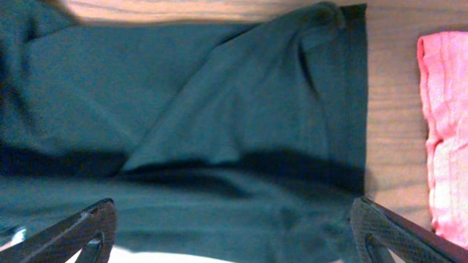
### How close are the fingertips to the black fabric near column 207, row 113, distance-wise? A rough figure will do. Reply in plain English.
Distance from the fingertips to the black fabric near column 207, row 113: 16 cm.

